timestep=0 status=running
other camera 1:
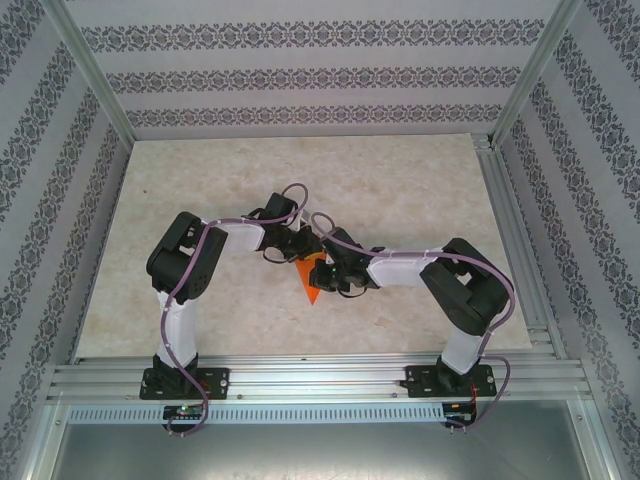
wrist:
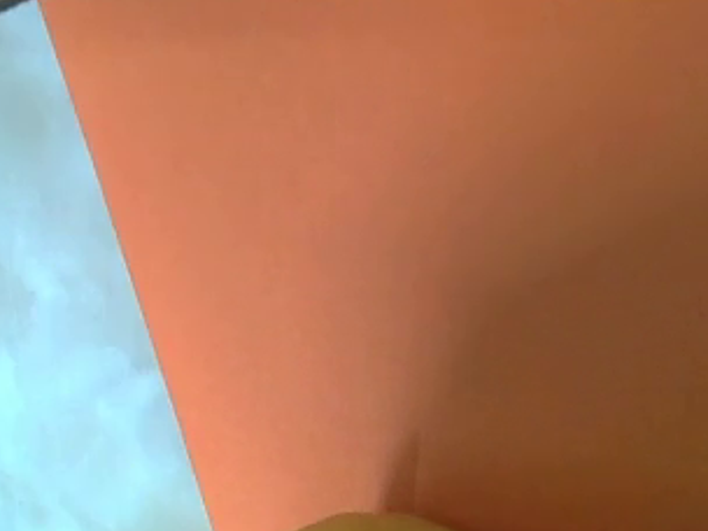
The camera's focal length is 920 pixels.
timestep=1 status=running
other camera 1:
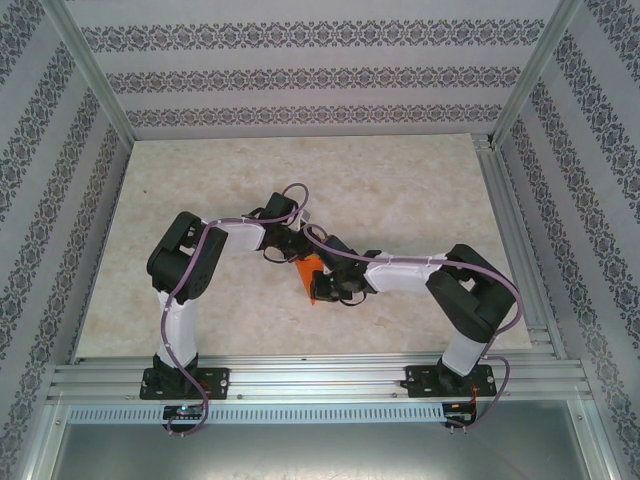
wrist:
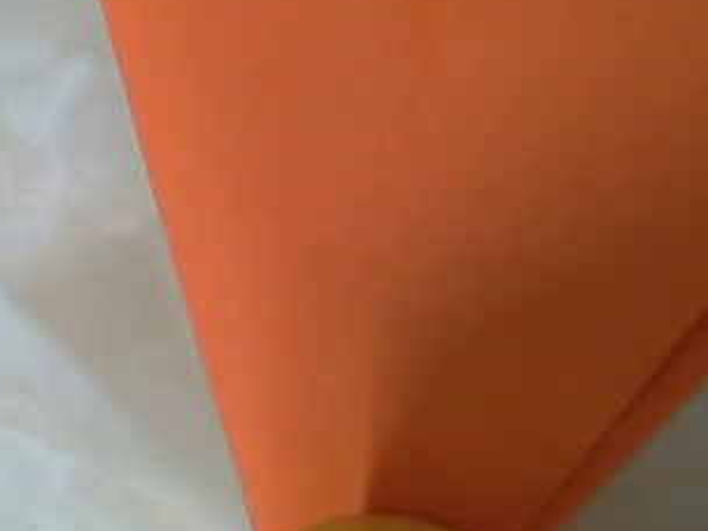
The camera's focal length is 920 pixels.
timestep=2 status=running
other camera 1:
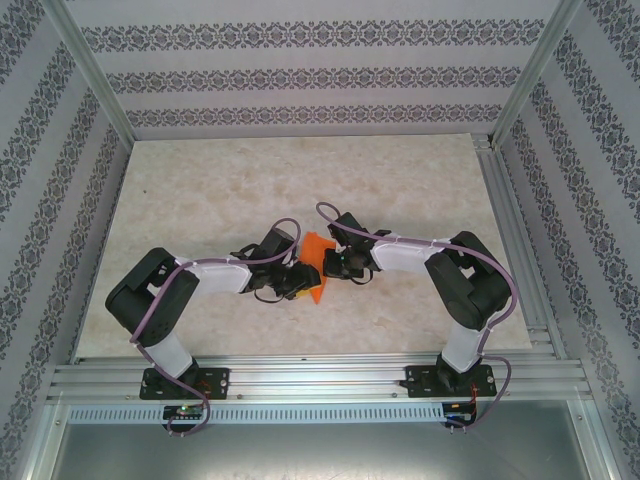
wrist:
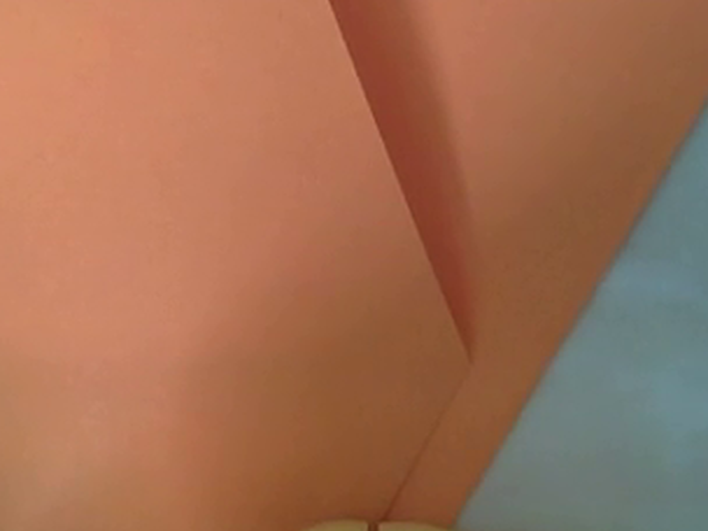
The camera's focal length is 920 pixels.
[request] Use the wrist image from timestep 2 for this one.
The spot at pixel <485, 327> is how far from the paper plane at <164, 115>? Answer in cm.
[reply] 3.7
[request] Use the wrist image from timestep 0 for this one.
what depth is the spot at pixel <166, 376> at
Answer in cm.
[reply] 11.2
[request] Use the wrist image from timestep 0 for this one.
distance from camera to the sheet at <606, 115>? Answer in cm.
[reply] 7.0
